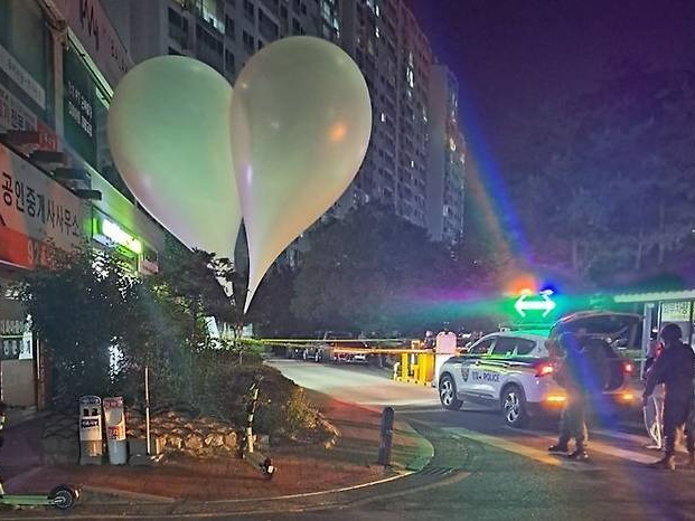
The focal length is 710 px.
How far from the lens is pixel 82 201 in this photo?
581 inches

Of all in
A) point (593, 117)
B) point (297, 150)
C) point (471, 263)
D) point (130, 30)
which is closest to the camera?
point (297, 150)

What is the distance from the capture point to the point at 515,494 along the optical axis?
7667mm

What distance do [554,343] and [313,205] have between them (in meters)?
4.33

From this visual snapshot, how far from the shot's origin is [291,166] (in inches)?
370

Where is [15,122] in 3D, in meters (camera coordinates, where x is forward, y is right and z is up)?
(11.55, -5.41, 2.25)

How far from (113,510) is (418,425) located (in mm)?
6913

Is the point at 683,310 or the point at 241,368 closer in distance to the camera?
the point at 241,368

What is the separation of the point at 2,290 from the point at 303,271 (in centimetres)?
3535

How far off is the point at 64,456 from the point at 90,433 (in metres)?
0.47

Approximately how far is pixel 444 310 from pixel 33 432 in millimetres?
29752

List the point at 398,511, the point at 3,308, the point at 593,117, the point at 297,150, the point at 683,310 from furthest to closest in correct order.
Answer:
the point at 593,117 > the point at 683,310 > the point at 3,308 > the point at 297,150 > the point at 398,511

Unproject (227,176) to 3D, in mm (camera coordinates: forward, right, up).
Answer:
(10583, -1788, 1262)

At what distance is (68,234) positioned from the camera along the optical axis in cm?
1379

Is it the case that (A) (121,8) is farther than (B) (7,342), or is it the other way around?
(A) (121,8)

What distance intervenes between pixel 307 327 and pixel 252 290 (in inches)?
1548

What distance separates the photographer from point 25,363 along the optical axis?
38.2 feet

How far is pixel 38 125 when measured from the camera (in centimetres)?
1266

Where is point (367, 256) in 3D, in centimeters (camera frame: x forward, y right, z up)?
(4302, 123, 24)

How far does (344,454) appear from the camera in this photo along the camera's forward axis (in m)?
9.44

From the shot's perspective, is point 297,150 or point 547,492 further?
point 297,150

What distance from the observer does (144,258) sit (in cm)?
2103

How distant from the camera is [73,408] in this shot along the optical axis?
29.7ft
